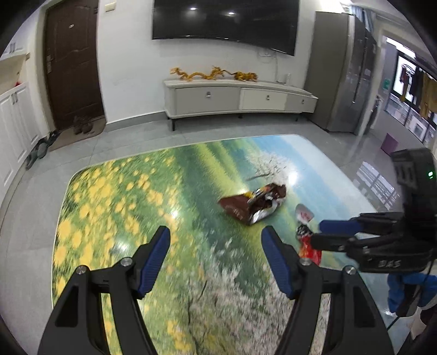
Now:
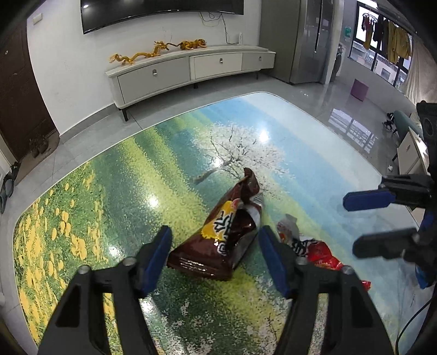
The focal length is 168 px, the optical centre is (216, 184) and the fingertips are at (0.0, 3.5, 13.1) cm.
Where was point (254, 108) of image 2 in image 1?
[291, 148]
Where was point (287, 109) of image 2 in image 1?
[318, 155]
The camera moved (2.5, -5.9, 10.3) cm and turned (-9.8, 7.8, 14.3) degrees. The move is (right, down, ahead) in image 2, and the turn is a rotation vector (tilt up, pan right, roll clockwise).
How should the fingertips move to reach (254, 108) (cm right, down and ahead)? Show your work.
Match in image 1: (291, 148)
Lens distortion: small
Corrected for the turn = (291, 148) rotated by (9.8, -7.8, -14.3) degrees = (254, 104)
Disparity in y = 104 - 108 = -4 px, too small to triangulate
Estimated depth ≈ 26.3 cm
Right of the camera ≈ 6.7 cm
Down from the camera ≈ -13.0 cm
Offset = (right, down, depth) - fingertips = (6.7, -13.0, 26.3) - (0.0, 3.5, 13.1) = (6.7, -16.5, 13.2) cm
Is that point where the fingertips would close? no
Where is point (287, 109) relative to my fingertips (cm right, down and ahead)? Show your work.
Match in image 1: (318, 155)
Lens distortion: too large to triangulate
Estimated depth ≈ 26.9 cm
Right of the camera ≈ 13.1 cm
Down from the camera ≈ -13.9 cm
Offset = (right, down, depth) - fingertips = (13.1, -13.9, 26.9) - (0.0, 3.5, 13.1) = (13.1, -17.4, 13.8) cm
Is that point where the fingertips would close? no
